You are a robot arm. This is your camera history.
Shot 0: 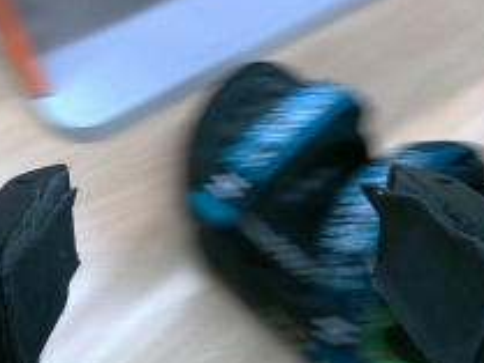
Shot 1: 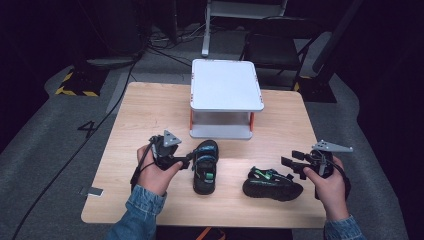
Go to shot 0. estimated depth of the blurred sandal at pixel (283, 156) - 0.184 m
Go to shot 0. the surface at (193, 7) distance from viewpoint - 0.295 m
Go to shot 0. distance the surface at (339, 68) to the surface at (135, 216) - 0.146 m
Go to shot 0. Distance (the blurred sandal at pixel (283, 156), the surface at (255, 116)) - 0.030 m
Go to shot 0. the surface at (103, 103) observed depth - 0.248 m
